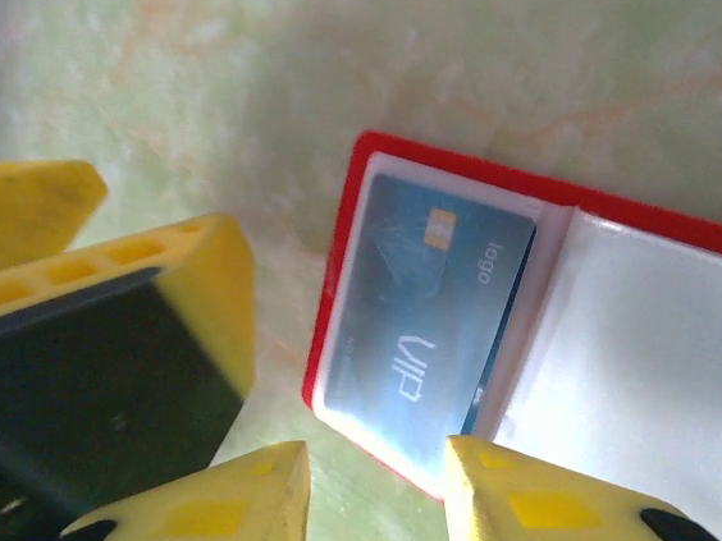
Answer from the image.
[INFO] depth at the spot at (598, 470): 13 cm
[INFO] the spot at (237, 412) vs the spot at (341, 122) farther: The spot at (341, 122)
[INFO] shallower of the spot at (284, 525) and the spot at (552, 100): The spot at (284, 525)
